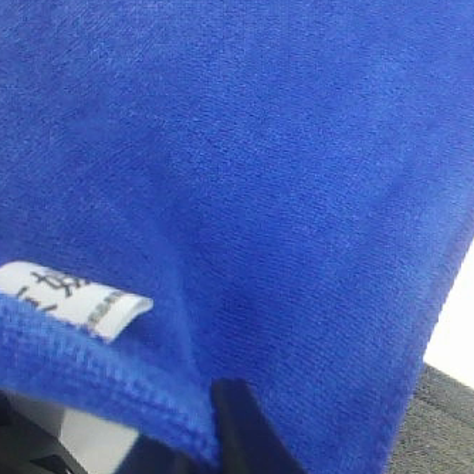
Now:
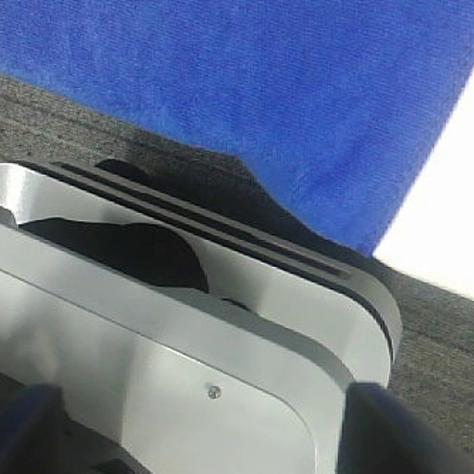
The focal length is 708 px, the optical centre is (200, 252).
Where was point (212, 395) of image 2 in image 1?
hidden
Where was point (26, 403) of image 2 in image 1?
on the gripper
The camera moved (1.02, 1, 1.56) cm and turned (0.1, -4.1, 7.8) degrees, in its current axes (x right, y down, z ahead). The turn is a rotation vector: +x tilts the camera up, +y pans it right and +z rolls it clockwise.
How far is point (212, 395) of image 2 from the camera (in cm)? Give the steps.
In image 1: hidden, so can't triangulate
Estimated depth ≈ 47.0 cm
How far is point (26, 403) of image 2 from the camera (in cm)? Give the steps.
In image 1: it moves with the camera, so can't triangulate
Estimated depth ≈ 10.7 cm
